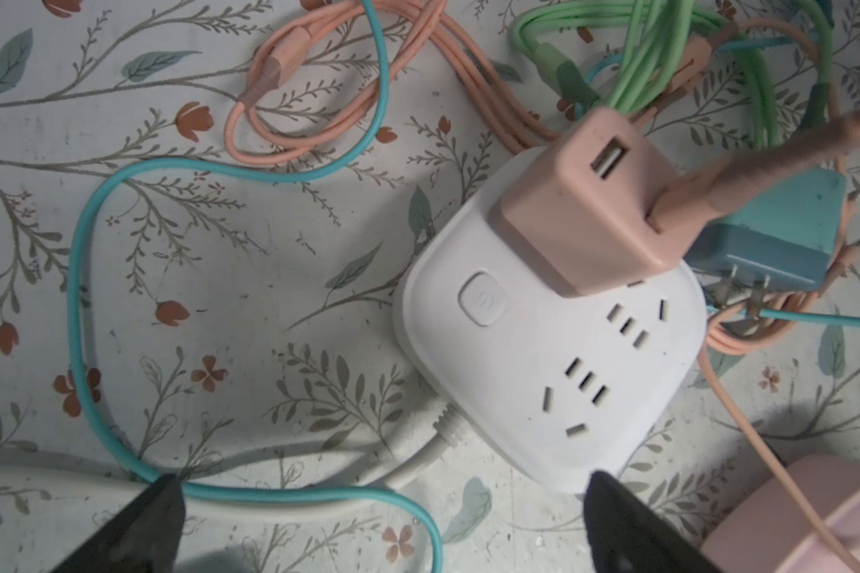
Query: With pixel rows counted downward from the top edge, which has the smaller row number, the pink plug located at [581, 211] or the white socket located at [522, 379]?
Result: The pink plug
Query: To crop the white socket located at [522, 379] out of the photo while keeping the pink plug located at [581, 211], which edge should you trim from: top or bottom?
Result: Bottom
